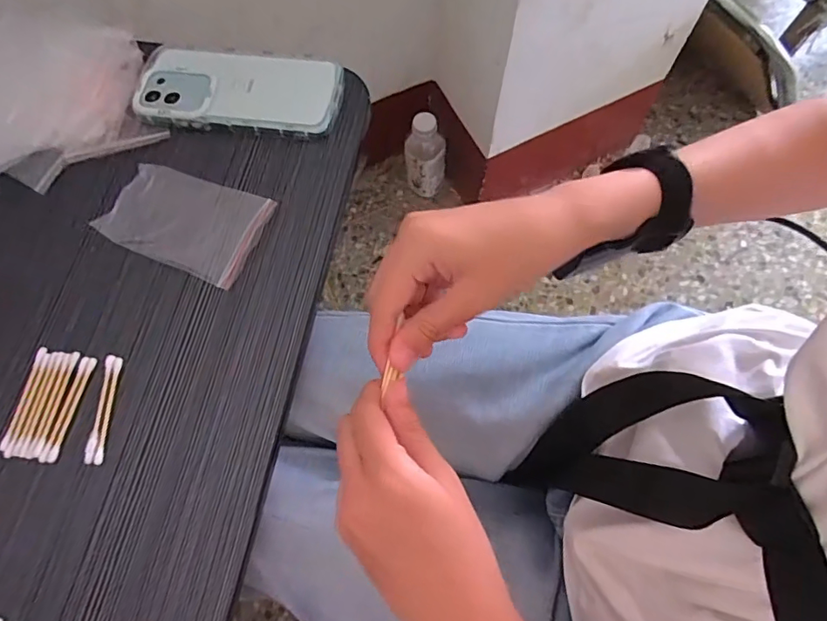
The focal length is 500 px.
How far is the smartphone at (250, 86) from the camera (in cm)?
41.4
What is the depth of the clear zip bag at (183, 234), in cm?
37.6
